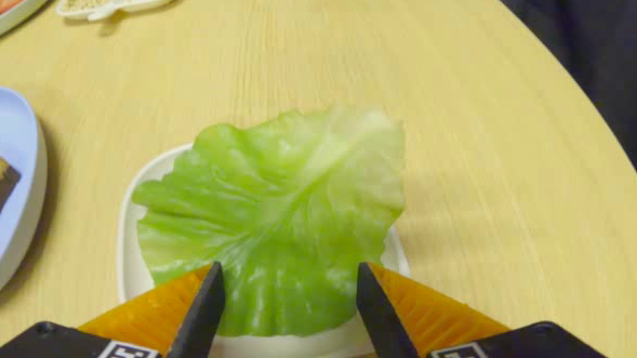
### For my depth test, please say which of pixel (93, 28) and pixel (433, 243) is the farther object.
Pixel (93, 28).

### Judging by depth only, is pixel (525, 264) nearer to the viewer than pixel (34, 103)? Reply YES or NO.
YES.

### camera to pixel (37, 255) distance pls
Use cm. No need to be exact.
~16 cm.

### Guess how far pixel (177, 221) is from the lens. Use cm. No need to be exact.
~16 cm.

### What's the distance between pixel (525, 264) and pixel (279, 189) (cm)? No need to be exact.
~15 cm.

